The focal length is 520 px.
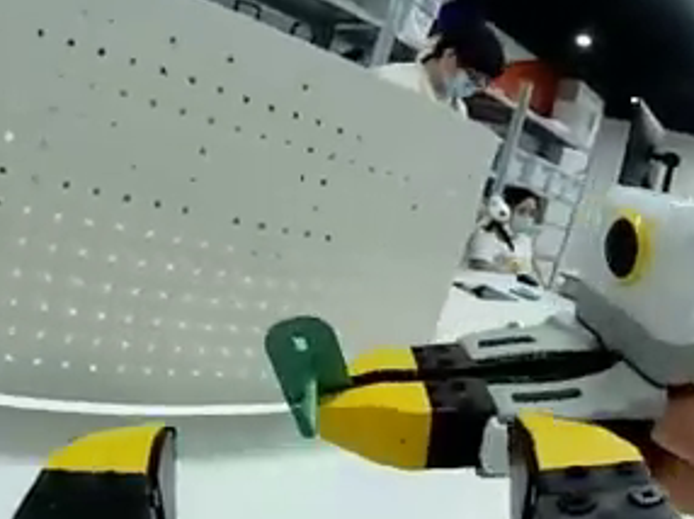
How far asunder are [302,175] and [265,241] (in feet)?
0.227

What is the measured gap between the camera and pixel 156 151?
1.239 ft

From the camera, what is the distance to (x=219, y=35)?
372mm

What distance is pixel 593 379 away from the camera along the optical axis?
0.563 ft

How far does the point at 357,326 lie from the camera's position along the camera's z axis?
1.905 feet

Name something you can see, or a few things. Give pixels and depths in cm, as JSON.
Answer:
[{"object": "white perforated mounting plate", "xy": [103, 212], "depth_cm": 36.8}]

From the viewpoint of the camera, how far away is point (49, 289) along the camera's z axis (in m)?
0.361

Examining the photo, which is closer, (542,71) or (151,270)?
(151,270)

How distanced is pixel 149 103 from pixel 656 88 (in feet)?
19.138

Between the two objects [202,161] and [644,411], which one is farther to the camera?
[202,161]

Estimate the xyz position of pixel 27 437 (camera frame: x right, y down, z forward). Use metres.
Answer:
(-0.254, 0.155, 0.341)

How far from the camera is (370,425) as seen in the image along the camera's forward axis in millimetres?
166

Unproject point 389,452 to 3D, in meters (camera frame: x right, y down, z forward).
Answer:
(0.015, 0.066, 0.167)

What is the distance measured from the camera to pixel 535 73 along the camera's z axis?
449.1 cm

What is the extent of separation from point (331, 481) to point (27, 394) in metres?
0.285

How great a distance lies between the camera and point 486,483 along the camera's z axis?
0.515 metres

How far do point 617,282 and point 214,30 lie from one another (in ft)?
1.117

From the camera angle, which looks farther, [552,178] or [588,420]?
[552,178]
